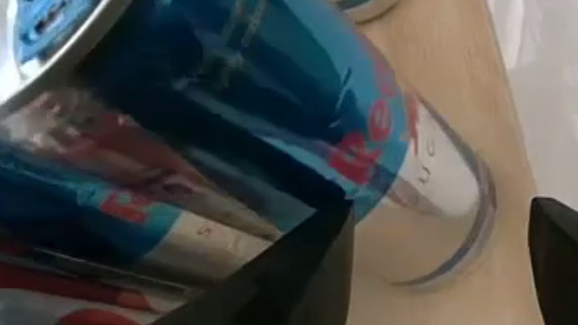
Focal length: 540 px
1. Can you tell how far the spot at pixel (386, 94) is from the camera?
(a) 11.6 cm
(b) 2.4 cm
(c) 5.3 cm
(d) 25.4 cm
(a) 11.6 cm
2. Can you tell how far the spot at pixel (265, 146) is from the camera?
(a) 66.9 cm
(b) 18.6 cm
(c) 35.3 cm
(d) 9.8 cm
(d) 9.8 cm
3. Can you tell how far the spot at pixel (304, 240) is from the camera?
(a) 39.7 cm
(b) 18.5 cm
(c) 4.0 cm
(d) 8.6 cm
(d) 8.6 cm
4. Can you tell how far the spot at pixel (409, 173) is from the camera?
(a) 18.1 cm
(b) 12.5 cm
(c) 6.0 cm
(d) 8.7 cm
(b) 12.5 cm
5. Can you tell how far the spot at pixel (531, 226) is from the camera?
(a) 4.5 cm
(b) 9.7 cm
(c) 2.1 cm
(b) 9.7 cm
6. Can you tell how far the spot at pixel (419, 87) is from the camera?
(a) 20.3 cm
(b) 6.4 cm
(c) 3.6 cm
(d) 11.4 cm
(a) 20.3 cm
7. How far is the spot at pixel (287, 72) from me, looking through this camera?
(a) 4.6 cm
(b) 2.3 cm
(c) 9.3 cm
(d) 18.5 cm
(c) 9.3 cm
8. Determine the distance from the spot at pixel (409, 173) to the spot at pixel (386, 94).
2.1 cm
